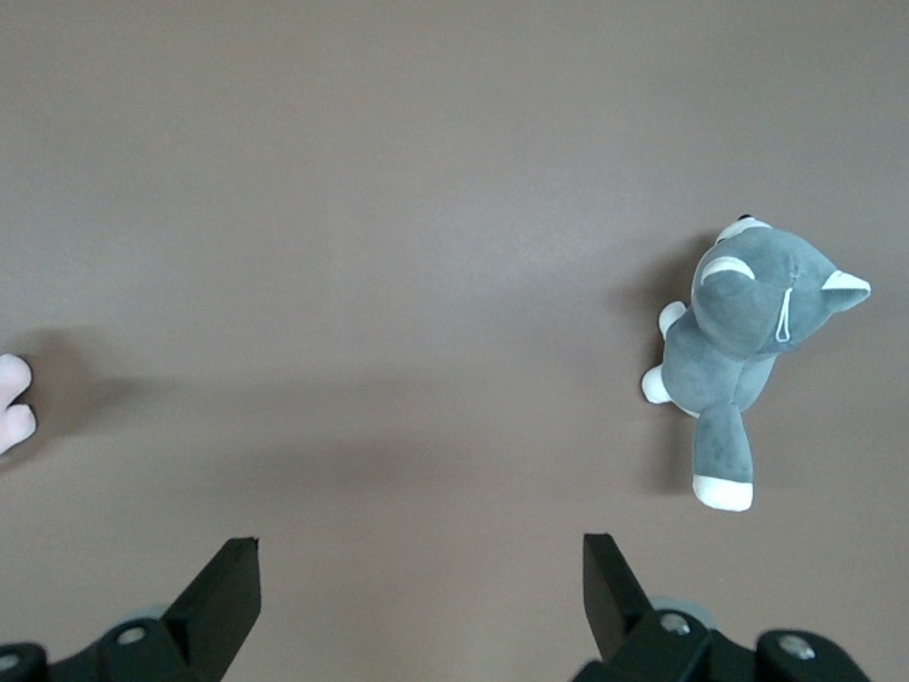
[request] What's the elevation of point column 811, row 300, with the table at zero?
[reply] approx. 15.0 cm
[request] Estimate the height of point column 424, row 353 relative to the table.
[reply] approx. 0.0 cm
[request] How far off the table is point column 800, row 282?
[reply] approx. 15.3 cm
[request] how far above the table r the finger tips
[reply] approx. 44.1 cm
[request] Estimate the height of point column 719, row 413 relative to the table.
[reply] approx. 8.6 cm
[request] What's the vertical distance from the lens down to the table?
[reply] approx. 60.0 cm
